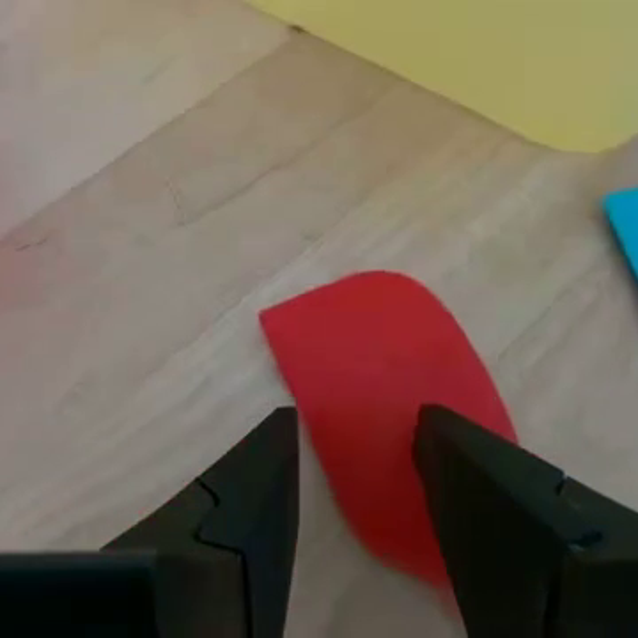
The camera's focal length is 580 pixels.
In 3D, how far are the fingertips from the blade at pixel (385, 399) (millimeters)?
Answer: 9 millimeters
